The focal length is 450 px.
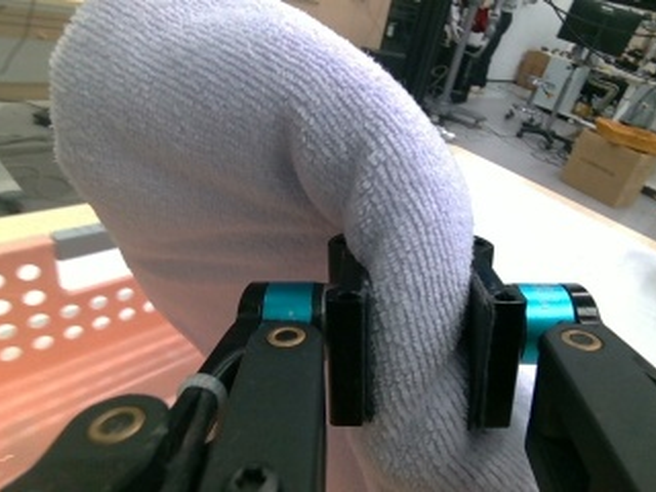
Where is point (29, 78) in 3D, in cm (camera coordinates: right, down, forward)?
(-107.4, -60.5, 168.9)

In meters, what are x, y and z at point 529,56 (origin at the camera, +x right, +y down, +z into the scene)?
(2.161, -2.031, 4.578)

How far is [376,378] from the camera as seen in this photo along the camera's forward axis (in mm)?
81

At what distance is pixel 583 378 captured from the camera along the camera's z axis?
0.192 ft

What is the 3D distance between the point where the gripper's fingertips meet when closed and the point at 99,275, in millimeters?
221

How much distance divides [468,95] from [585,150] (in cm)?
198.0

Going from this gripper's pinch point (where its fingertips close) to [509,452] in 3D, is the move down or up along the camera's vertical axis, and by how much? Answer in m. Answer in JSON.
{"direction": "down", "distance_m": 0.031}

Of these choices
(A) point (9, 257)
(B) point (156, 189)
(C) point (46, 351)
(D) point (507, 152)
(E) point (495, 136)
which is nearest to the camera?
(B) point (156, 189)

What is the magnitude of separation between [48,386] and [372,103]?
268mm

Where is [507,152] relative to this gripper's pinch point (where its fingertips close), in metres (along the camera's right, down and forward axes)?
(1.303, -0.694, 3.060)

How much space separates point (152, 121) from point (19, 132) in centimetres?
226.6

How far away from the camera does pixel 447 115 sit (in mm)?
3632

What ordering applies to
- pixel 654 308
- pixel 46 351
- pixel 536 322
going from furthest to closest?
pixel 654 308 > pixel 46 351 > pixel 536 322

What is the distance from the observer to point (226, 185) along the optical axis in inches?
3.85

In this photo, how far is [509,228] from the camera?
1.884 ft

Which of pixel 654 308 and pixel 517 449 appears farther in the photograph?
pixel 654 308

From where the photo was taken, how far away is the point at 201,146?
9.3 cm

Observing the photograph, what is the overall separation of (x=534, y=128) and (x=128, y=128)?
4.271 metres

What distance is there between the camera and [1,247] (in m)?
0.232

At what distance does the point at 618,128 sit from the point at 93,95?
10.683 feet

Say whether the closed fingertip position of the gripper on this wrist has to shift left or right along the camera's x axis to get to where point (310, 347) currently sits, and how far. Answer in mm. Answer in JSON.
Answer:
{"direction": "left", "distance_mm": 21}

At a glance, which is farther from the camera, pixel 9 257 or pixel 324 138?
pixel 9 257

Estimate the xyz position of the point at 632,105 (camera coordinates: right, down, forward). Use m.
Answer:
(2.276, -1.052, 3.132)

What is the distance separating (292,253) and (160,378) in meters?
0.212

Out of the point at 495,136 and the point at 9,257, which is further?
the point at 495,136

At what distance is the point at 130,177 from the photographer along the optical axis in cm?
10.3

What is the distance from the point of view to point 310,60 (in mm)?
84
